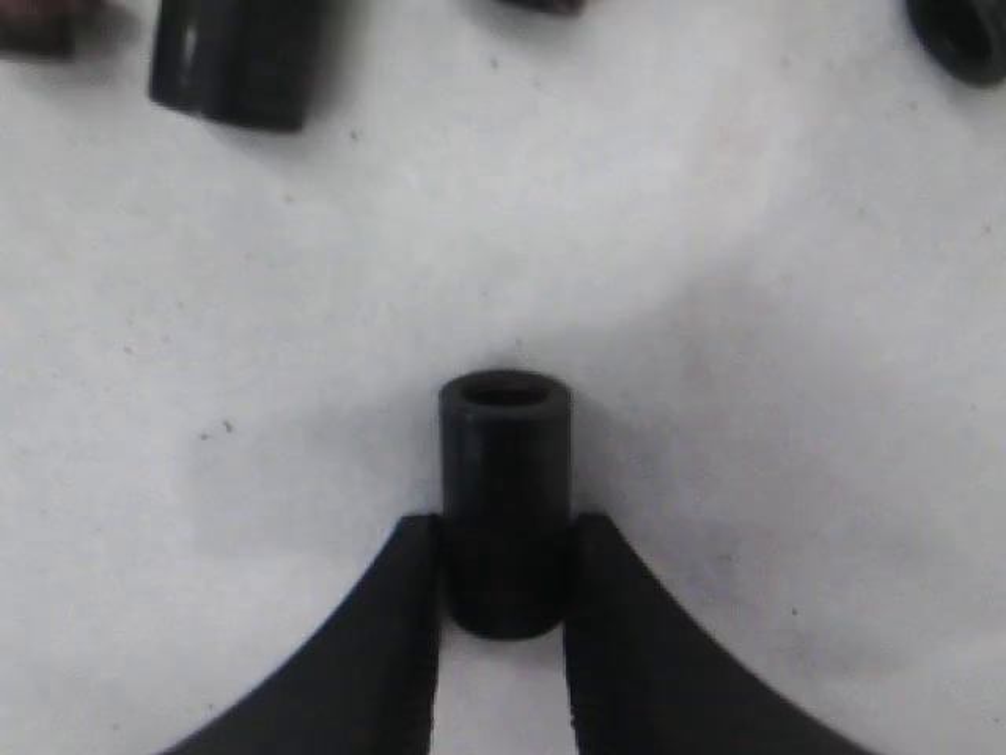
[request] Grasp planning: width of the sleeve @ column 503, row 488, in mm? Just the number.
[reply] 18
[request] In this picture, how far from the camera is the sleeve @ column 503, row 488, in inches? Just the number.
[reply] 4.0
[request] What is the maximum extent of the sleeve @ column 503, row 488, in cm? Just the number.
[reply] 3.8
